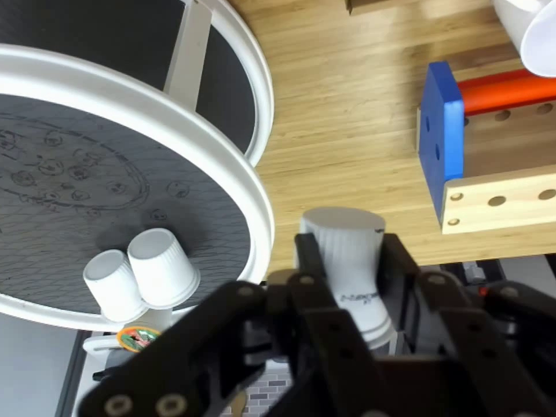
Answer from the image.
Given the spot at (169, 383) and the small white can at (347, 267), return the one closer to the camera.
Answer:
The spot at (169, 383)
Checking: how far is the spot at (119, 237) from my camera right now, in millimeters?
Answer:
~332 millimeters
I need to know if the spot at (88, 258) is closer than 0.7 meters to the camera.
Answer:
Yep
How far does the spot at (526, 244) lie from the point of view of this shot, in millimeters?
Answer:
~640 millimeters
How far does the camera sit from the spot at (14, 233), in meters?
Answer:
~0.324 meters
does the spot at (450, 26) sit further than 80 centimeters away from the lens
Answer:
Nope
